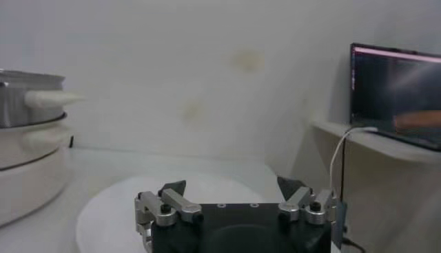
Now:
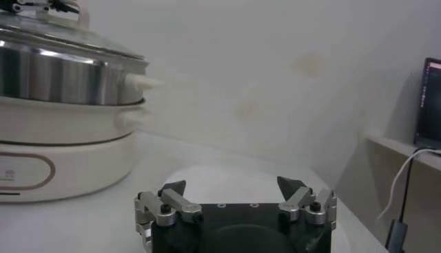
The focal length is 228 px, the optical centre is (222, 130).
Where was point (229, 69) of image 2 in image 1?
[167, 73]
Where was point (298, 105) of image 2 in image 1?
[242, 101]
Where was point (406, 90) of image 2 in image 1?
[340, 75]
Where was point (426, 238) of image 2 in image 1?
[378, 209]
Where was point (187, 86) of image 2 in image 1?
[127, 96]
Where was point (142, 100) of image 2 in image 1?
[63, 115]
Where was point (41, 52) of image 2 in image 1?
out of view
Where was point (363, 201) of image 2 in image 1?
[318, 185]
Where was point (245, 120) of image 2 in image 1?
[192, 123]
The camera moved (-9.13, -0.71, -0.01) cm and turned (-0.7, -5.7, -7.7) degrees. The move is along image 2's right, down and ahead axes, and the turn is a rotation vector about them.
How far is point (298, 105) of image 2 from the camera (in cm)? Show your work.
In image 1: (242, 101)
Lens distortion: small
With the camera's turn undone = (242, 101) rotated by (0.7, 5.7, 7.7) degrees = (269, 102)
Disparity in x = 269 - 298 = -29 px
Pixels from centre = 269 - 222 = 47 px
Depth = (focal length × move right - pixels from centre × move ahead) / disparity = (228 × (-9.13) - 47 × (-0.01)) / (-29) = (-2081.64 - (-0.47)) / (-29) = -2081.17 / (-29) = 71.8 cm
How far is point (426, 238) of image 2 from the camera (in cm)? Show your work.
In image 1: (378, 209)
Lens distortion: small
With the camera's turn undone = (378, 209) rotated by (0.7, 5.7, 7.7) degrees = (400, 235)
Disparity in x = 400 - 426 = -26 px
Pixels from centre = 400 - 222 = 178 px
Depth = (focal length × move right - pixels from centre × move ahead) / disparity = (228 × (-9.13) - 178 × (-0.01)) / (-26) = (-2081.64 - (-1.78)) / (-26) = -2079.86 / (-26) = 80.0 cm
